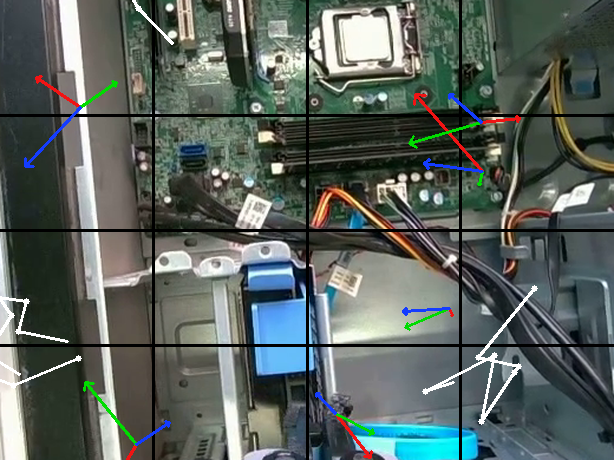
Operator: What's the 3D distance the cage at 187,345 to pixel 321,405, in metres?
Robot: 0.166m
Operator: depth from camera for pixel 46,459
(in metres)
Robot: 0.141m
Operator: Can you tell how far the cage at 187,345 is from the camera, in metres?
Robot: 0.313m
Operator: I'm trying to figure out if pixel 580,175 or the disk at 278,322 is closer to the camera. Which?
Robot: the disk at 278,322
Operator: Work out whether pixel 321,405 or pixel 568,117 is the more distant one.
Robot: pixel 568,117
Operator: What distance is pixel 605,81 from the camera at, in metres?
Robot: 0.347m
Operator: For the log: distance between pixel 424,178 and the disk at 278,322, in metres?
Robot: 0.186m
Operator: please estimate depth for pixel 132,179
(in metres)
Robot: 0.289m
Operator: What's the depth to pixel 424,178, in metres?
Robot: 0.316m
